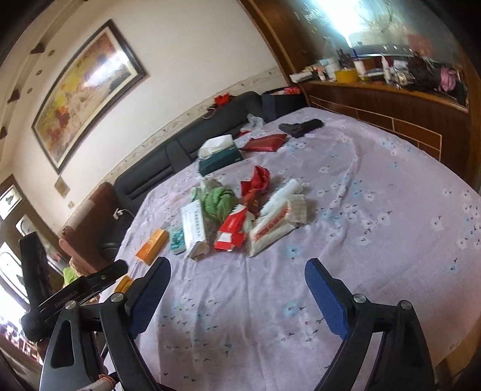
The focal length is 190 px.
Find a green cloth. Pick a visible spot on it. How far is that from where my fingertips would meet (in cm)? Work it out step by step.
Where the fingertips would meet: pixel (238, 259), depth ~ 12.9 cm
Green cloth: pixel (219, 202), depth ~ 36.2 cm
Ahead = object depth - fingertip depth = 36.2 - 12.9 = 23.3 cm
Right of the fingertips ~ -3.5 cm
Down from the fingertips ~ -4.7 cm
Straight-line distance = sqrt(ahead**2 + right**2 + down**2) = sqrt(23.3**2 + (-3.5)**2 + (-4.7)**2) = 24.0 cm
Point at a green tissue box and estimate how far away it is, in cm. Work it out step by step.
Pixel: (229, 155)
Opposite edges: (198, 169), (239, 151)
Apparent size = sqrt((239 - 198)**2 + (169 - 151)**2) = 45 px
Physical size ~ 14.2 cm
Depth = focal length * physical size / apparent size = 190 * 14.2 / 45 = 60.0 cm
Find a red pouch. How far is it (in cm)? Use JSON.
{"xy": [271, 143], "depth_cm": 53.2}
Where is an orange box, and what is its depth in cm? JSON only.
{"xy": [151, 249], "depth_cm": 40.6}
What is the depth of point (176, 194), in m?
0.642
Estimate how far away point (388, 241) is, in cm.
17.8
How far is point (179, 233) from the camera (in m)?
0.402
